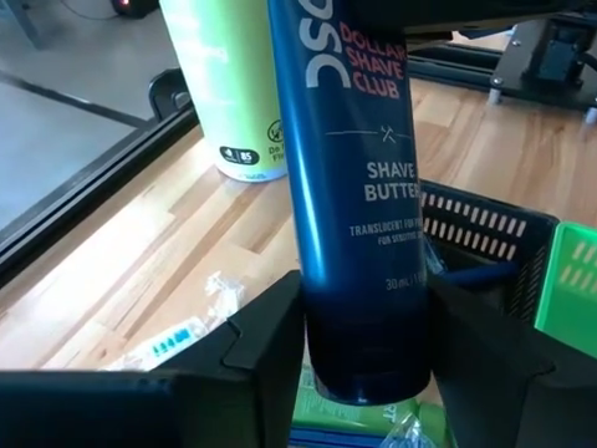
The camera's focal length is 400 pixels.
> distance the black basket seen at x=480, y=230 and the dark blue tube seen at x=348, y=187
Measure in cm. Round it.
Roughly 26 cm.
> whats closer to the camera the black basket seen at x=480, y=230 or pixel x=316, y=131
Pixel x=316, y=131, I think.
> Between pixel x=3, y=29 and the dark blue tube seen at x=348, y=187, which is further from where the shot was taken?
The farther one is pixel x=3, y=29.
